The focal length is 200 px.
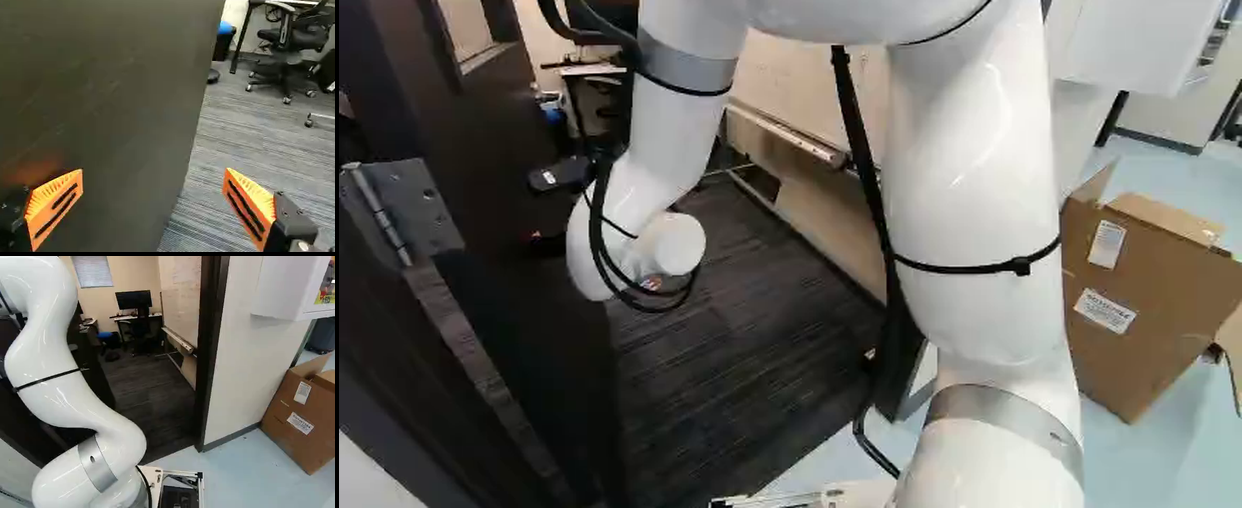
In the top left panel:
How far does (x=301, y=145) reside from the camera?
63.10 inches

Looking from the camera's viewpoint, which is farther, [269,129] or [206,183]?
[269,129]

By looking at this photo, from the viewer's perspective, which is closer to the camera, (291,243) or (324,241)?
(291,243)

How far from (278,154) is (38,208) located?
1.637m

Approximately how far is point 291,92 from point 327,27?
658mm

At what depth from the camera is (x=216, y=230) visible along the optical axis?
102.1 cm

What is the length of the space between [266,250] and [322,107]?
2436 mm

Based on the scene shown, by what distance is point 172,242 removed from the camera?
3.122 ft

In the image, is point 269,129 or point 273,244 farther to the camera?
point 269,129

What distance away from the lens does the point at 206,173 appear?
1305mm

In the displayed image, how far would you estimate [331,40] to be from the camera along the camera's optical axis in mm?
2580

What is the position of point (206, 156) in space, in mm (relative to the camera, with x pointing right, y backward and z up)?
(263, -1423, -212)

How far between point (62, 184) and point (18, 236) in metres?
0.051

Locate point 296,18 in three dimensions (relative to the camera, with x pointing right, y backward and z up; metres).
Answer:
(1.059, -1.779, 0.892)

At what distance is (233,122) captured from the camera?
1769 millimetres

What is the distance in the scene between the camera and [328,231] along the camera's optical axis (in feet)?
3.544

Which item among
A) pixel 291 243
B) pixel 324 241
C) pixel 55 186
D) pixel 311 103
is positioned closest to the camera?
pixel 291 243

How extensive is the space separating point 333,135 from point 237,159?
2.992ft

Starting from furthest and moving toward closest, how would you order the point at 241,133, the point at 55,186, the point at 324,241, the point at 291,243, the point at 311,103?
the point at 311,103, the point at 241,133, the point at 324,241, the point at 55,186, the point at 291,243

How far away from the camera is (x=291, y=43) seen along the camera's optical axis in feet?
6.217

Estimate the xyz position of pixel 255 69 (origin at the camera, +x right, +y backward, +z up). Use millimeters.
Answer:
(1078, -2623, 702)

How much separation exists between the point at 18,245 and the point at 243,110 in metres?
2.006

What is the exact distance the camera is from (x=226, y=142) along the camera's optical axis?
5.098 feet
